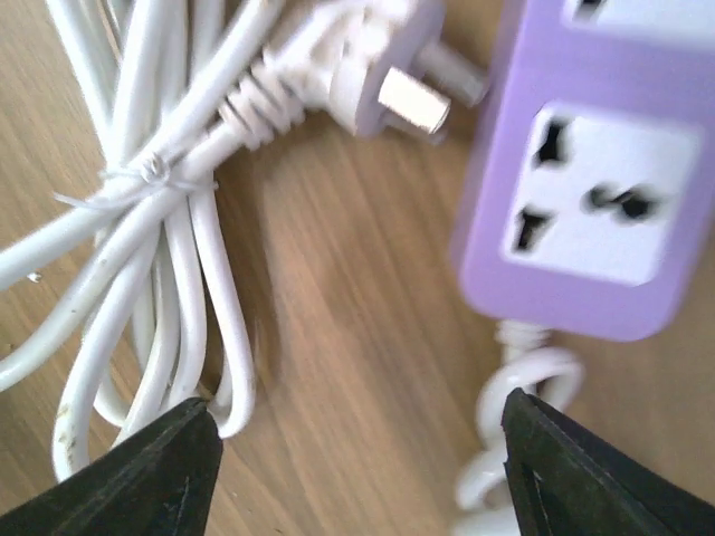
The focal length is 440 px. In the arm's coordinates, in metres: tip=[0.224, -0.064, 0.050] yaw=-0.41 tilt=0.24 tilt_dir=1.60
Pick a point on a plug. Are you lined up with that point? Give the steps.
Plug: at (353, 58)
Where the gripper would land: (375, 340)
Offset right in the picture ≈ -0.003 m
Offset up in the picture ≈ 0.077 m
Picture right, in the arm's axes = (cos(yaw), sin(yaw)) = (cos(-0.41), sin(-0.41)) = (0.917, -0.399)
Picture up, in the arm's axes = (-sin(yaw), cos(yaw)) = (0.399, 0.917)
Move = offset right · picture right + offset up · picture up = -0.003 · (0.917, -0.399) + 0.077 · (0.399, 0.917) = (0.028, 0.072) m
Goal = tip + move = (0.224, -0.064) + (0.028, 0.072) = (0.252, 0.008) m
Distance to move = √(0.028² + 0.072²) = 0.077 m
Lined up (within 0.02 m)? 0.077 ≥ 0.02, so no
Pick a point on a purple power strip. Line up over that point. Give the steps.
Purple power strip: at (587, 209)
Where the gripper would land: (375, 340)
Offset right in the picture ≈ 0.047 m
Offset up in the picture ≈ 0.044 m
Picture right, in the arm's axes = (cos(yaw), sin(yaw)) = (cos(-0.41), sin(-0.41)) = (0.917, -0.399)
Picture up, in the arm's axes = (-sin(yaw), cos(yaw)) = (0.399, 0.917)
Move = offset right · picture right + offset up · picture up = 0.047 · (0.917, -0.399) + 0.044 · (0.399, 0.917) = (0.061, 0.022) m
Goal = tip + move = (0.224, -0.064) + (0.061, 0.022) = (0.285, -0.042) m
Distance to move = √(0.061² + 0.022²) = 0.065 m
Already lined up (within 0.02 m)? 0.065 ≥ 0.02, so no
